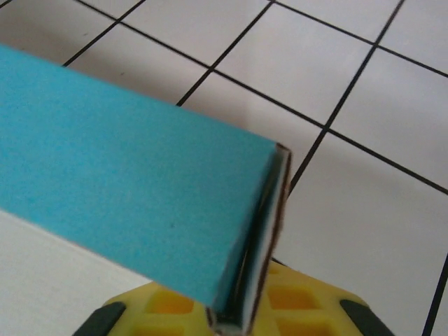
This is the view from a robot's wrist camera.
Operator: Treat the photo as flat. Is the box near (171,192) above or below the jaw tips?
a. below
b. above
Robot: b.
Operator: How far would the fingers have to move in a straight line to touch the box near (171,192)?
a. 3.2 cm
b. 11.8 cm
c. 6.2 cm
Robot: c.
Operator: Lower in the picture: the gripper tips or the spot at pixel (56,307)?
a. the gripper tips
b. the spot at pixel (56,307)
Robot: b.
